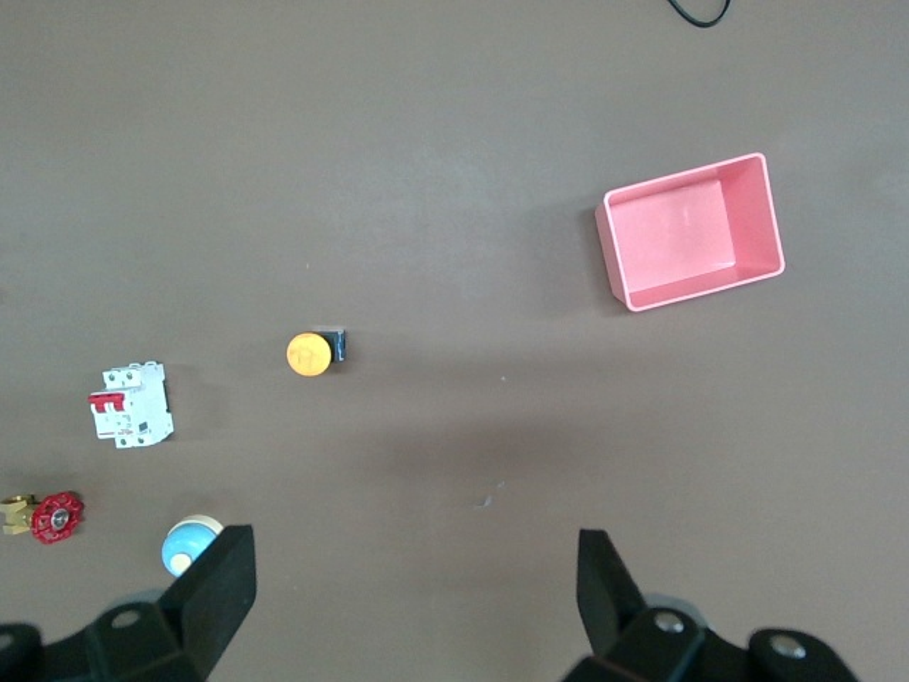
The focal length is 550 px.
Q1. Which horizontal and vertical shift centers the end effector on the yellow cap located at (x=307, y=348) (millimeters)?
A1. left: 119 / up: 17

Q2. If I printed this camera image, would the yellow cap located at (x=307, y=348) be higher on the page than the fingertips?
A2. yes

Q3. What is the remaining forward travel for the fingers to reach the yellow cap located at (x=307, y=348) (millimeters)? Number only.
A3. 327

